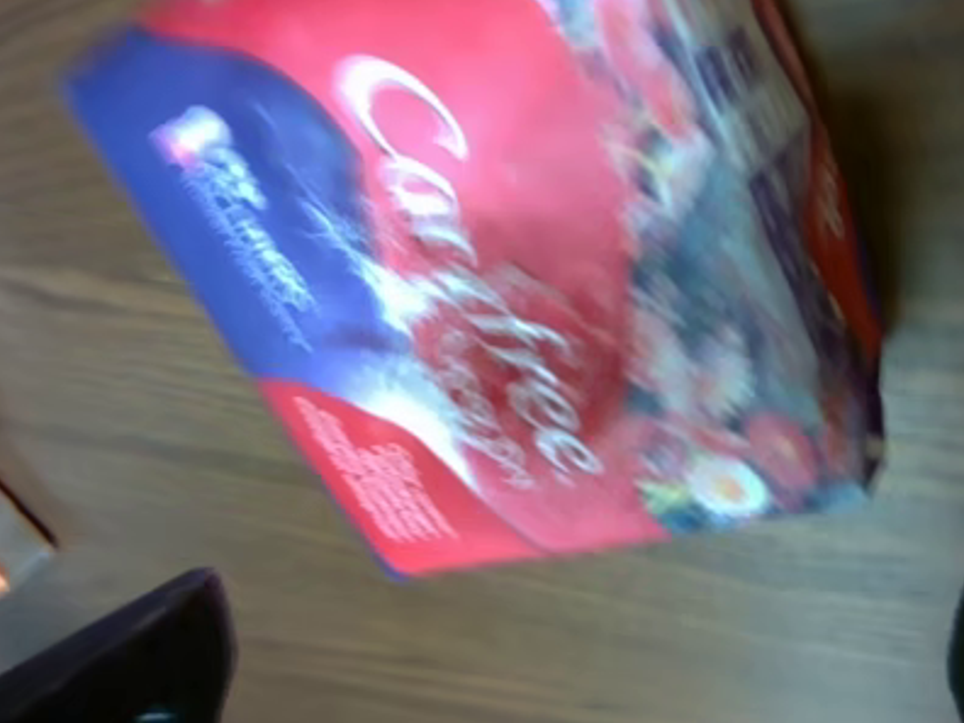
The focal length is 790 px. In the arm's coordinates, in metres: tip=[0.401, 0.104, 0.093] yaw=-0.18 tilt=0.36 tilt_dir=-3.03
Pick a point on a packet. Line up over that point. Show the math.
Packet: at (444, 105)
Spot straight below the gripper: (674, 420)
Gap right in the image ~ -0.036 m
Gap up in the image ~ 0.047 m
Image right, in the arm's axes = (cos(yaw), sin(yaw)) = (cos(-0.18), sin(-0.18)) = (0.984, -0.179)
Image up, in the arm's axes = (-sin(yaw), cos(yaw)) = (0.179, 0.984)
Move = gap right * image right + gap up * image up = -0.036 * (0.984, -0.179) + 0.047 * (0.179, 0.984) = (-0.027, 0.053) m
New position = tip + move = (0.401, 0.104) + (-0.027, 0.053) = (0.374, 0.157) m
Distance to move = sqrt((-0.027)**2 + 0.053**2) = 0.059 m
Lined up before the move (within 0.02 m)? 0.059 >= 0.02, so no
